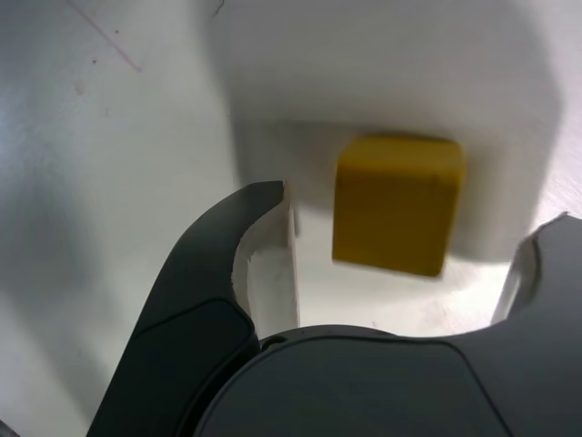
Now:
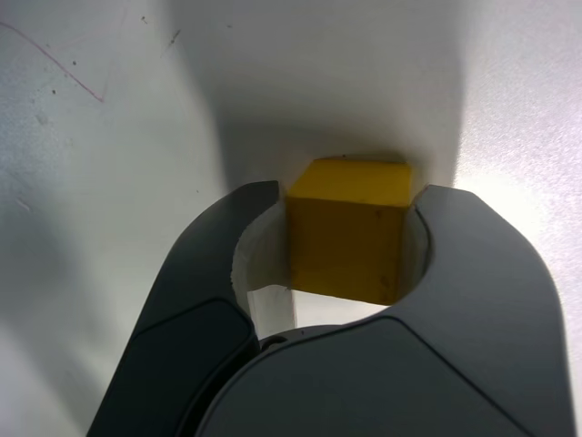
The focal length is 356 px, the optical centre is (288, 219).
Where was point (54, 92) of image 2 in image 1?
[94, 62]
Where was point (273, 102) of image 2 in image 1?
[309, 74]
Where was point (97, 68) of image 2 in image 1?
[139, 38]
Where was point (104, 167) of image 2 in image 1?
[135, 138]
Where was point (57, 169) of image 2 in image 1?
[89, 140]
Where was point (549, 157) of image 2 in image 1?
out of view
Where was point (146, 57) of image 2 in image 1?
[188, 28]
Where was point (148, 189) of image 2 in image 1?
[177, 162]
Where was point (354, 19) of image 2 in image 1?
out of view
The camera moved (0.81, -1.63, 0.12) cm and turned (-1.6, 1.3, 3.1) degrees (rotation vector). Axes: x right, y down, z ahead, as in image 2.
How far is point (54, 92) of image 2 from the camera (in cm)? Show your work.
Same point in image 1: (94, 62)
Lens distortion: small
With the camera's turn undone = (94, 62) rotated by (1.6, -1.3, -3.1) degrees = (72, 59)
Parallax in y = 59 - 92 = -33 px
Pixels from centre = 59 - 219 = -160 px
Depth = (focal length * move down - pixels from centre * move ahead) / parallax = (356 * (-1.63) - (-160) * 0.12) / (-33) = (-580.28 - (-19.2)) / (-33) = -561.08 / (-33) = 17.0 cm
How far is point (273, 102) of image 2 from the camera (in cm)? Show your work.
Same point in image 1: (309, 74)
Lens distortion: small
With the camera's turn undone = (309, 74) rotated by (1.6, -1.3, -3.1) degrees = (293, 62)
Parallax in y = 62 - 102 = -40 px
Pixels from centre = 62 - 219 = -157 px
Depth = (focal length * move down - pixels from centre * move ahead) / parallax = (356 * (-1.63) - (-157) * 0.12) / (-40) = (-580.28 - (-18.84)) / (-40) = -561.44 / (-40) = 14.0 cm
